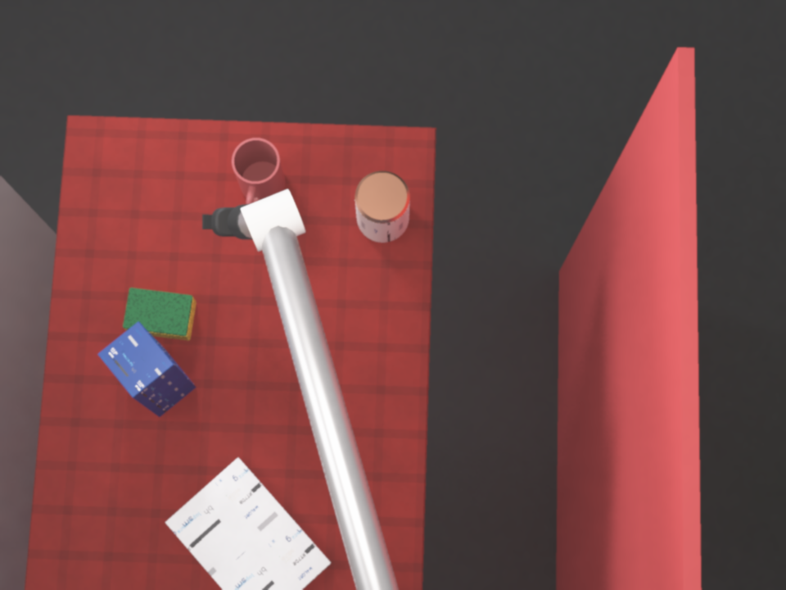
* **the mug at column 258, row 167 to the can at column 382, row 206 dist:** 0.23 meters
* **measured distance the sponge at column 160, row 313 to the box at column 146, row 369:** 0.19 meters
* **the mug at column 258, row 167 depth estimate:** 1.93 meters
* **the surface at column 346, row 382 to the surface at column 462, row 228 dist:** 1.05 meters
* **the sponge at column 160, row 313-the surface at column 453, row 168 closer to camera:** The sponge at column 160, row 313
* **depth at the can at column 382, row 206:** 1.81 meters
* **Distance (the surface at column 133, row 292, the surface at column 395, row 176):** 0.40 meters
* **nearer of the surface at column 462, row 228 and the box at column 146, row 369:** The box at column 146, row 369
